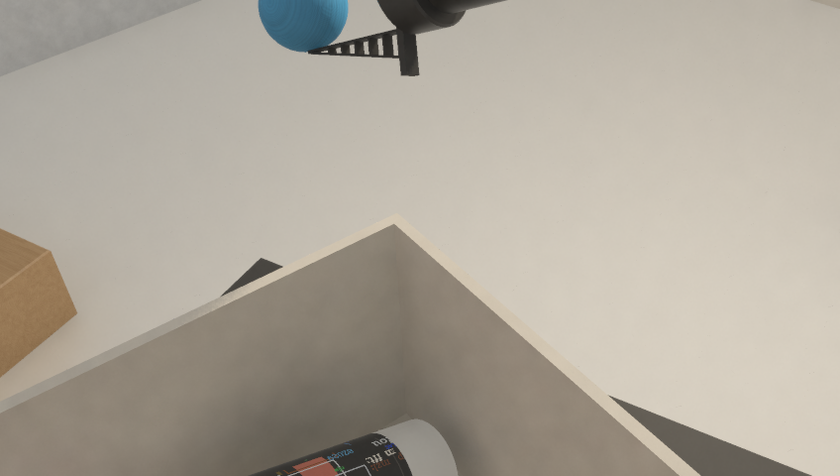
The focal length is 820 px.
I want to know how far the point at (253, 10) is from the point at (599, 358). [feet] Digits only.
7.0
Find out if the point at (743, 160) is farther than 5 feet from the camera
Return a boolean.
true
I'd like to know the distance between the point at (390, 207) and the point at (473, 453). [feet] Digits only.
5.5
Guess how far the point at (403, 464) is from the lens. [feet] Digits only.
1.9
